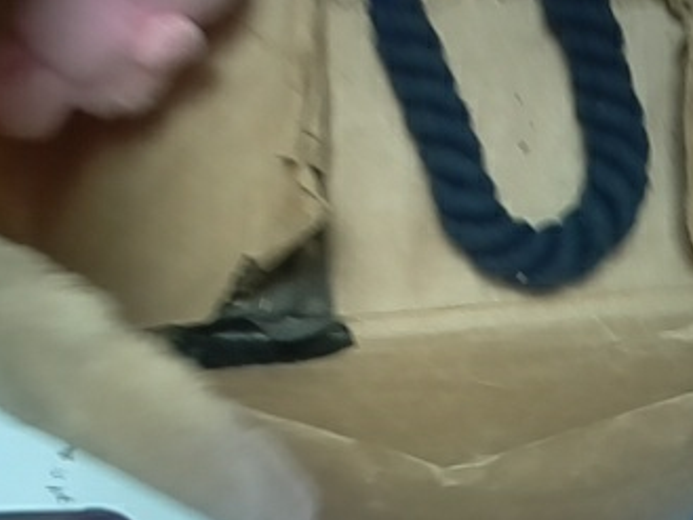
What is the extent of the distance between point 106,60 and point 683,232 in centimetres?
16.2

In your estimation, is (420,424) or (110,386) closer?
(110,386)

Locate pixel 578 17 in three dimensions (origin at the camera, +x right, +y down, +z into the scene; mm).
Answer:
(64, -68, 192)

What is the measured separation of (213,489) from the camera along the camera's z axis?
0.256 feet

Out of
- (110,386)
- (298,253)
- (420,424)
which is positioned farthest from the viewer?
(298,253)

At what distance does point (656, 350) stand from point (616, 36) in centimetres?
8.7

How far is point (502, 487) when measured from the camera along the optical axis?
120 millimetres

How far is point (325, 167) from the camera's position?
200mm

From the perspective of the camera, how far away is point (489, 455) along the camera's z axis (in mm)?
137

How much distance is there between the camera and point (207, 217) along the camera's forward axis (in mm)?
200

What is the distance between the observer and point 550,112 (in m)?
0.20

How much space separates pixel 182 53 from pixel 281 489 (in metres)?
0.14

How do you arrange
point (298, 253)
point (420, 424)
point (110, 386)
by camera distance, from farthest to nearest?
point (298, 253) > point (420, 424) > point (110, 386)

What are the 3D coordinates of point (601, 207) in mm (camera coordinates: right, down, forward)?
(70, -15, 188)

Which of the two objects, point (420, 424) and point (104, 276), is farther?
point (104, 276)

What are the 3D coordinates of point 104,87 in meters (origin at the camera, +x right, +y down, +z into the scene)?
(-0.063, -0.045, 0.186)

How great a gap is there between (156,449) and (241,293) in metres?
0.11

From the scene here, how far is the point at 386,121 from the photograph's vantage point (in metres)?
0.20

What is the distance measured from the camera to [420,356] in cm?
19.0

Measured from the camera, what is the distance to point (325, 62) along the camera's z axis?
0.667 feet

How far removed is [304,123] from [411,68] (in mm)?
33

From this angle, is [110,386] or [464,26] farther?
[464,26]

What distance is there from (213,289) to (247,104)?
0.05 metres
